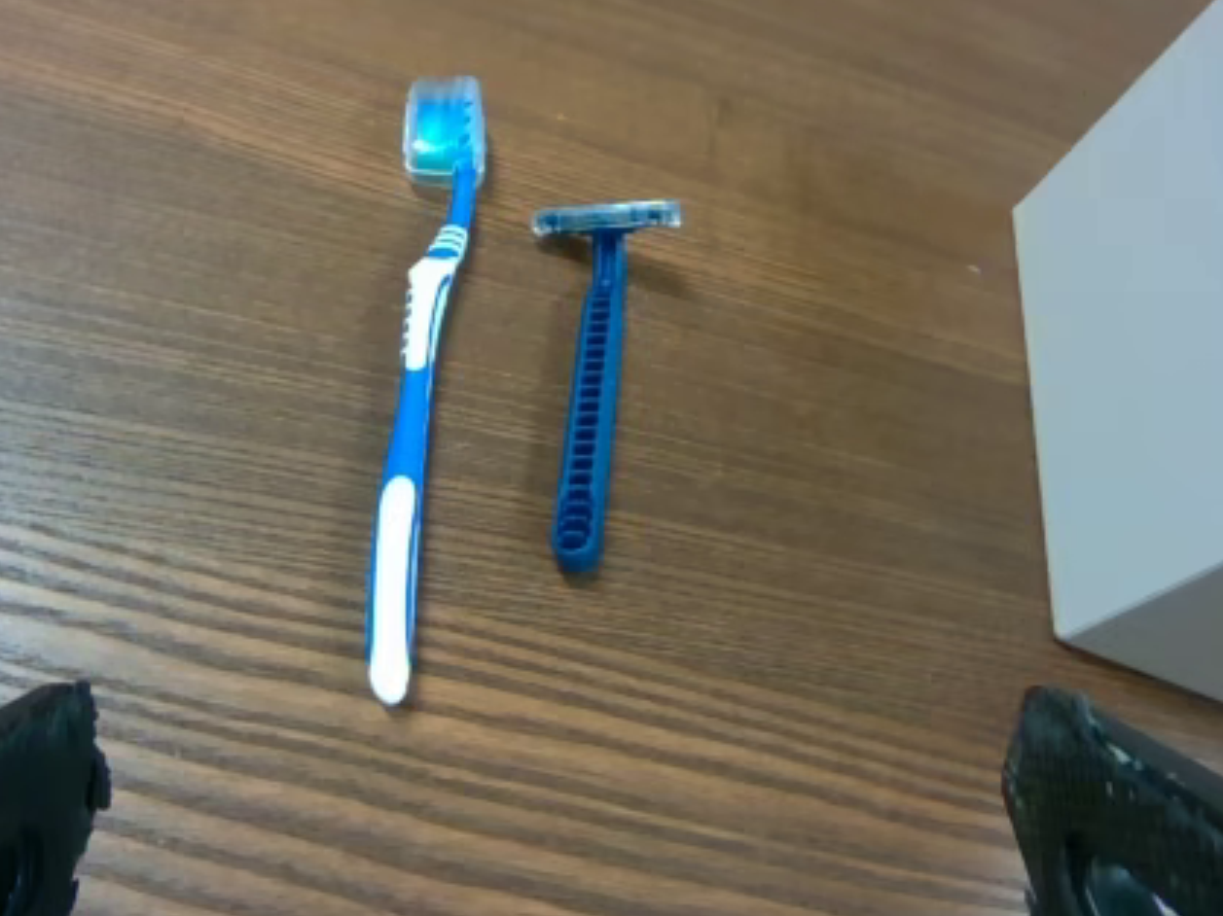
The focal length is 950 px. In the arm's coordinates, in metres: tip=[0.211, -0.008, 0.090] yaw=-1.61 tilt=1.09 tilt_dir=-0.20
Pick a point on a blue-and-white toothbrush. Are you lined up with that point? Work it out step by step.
Blue-and-white toothbrush: pixel (445, 132)
Spot straight below the gripper: (390, 883)
Offset right in the image ≈ -0.007 m (measured parallel to the ground, though from here the point appears right of the landing spot)
Offset up in the image ≈ 0.199 m
Image right, in the arm's axes = (cos(yaw), sin(yaw)) = (cos(-1.61), sin(-1.61)) = (-0.039, -0.999)
Image up, in the arm's axes = (-sin(yaw), cos(yaw)) = (0.999, -0.039)
Move = offset right * image right + offset up * image up = -0.007 * (-0.039, -0.999) + 0.199 * (0.999, -0.039) = (0.199, -0.001) m
New position = tip + move = (0.211, -0.008) + (0.199, -0.001) = (0.410, -0.009) m
Distance to move = sqrt(0.199^2 + (-0.001)^2) = 0.199 m
Lined up (within 0.02 m)? 0.199 >= 0.02, so no
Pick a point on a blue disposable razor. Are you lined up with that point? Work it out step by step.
Blue disposable razor: pixel (605, 223)
Spot straight below the gripper: (390, 883)
Offset right in the image ≈ 0.042 m
Offset up in the image ≈ 0.174 m
Image right, in the arm's axes = (cos(yaw), sin(yaw)) = (cos(-1.61), sin(-1.61)) = (-0.039, -0.999)
Image up, in the arm's axes = (-sin(yaw), cos(yaw)) = (0.999, -0.039)
Move = offset right * image right + offset up * image up = 0.042 * (-0.039, -0.999) + 0.174 * (0.999, -0.039) = (0.172, -0.049) m
New position = tip + move = (0.211, -0.008) + (0.172, -0.049) = (0.383, -0.057) m
Distance to move = sqrt(0.172^2 + (-0.049)^2) = 0.179 m
Lined up (within 0.02 m)? 0.179 >= 0.02, so no
